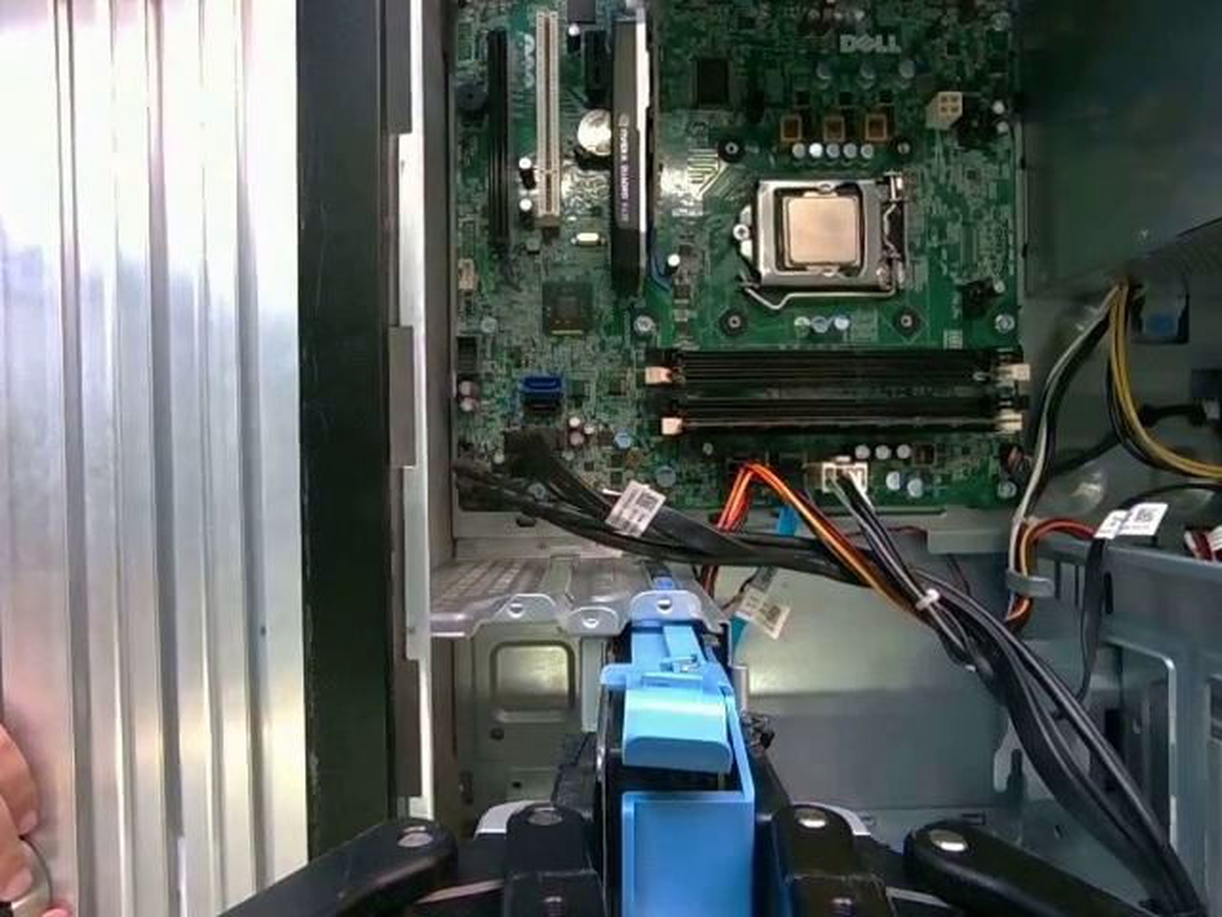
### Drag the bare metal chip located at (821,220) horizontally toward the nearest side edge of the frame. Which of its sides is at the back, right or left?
left

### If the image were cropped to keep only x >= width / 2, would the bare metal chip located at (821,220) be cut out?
no

